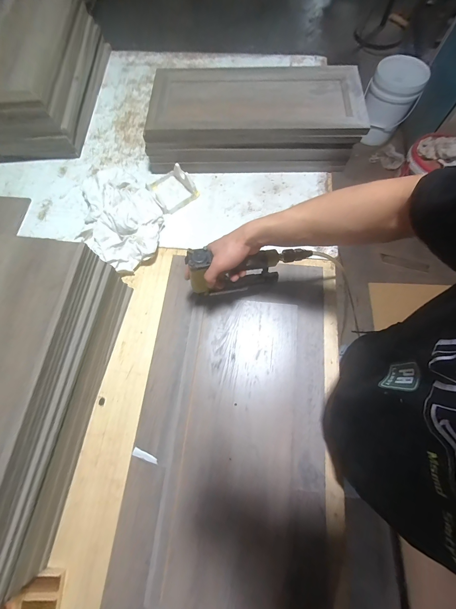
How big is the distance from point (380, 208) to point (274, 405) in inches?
15.09

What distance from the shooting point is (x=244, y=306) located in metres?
0.568

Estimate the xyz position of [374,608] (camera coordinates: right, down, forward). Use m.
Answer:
(0.548, 1.137, 0.956)

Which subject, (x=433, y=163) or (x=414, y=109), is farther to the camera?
(x=414, y=109)

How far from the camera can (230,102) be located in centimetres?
65.4

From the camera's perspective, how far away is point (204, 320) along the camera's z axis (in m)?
0.560

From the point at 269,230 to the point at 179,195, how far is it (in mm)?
412

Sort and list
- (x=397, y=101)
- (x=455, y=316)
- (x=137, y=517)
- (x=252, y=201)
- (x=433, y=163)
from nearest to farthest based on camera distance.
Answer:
(x=455, y=316) < (x=137, y=517) < (x=252, y=201) < (x=433, y=163) < (x=397, y=101)

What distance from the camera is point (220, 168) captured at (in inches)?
28.31

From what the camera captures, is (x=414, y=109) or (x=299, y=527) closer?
(x=299, y=527)

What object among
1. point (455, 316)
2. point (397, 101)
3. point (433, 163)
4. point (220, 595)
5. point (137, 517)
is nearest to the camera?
point (455, 316)

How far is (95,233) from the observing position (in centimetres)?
63.9

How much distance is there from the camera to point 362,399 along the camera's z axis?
0.369 meters

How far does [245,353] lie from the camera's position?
53.7cm

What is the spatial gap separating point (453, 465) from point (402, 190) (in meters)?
0.298

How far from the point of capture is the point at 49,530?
454mm

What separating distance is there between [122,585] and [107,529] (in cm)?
8.1

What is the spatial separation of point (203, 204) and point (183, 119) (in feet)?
0.673

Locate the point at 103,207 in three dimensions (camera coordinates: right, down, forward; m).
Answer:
(-0.319, -0.247, 0.652)

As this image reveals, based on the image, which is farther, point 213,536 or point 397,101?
point 397,101

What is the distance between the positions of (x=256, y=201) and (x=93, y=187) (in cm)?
45.4

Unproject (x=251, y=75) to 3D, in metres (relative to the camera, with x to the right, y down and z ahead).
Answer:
(0.061, -0.602, 0.673)

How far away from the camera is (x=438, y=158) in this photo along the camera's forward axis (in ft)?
4.496
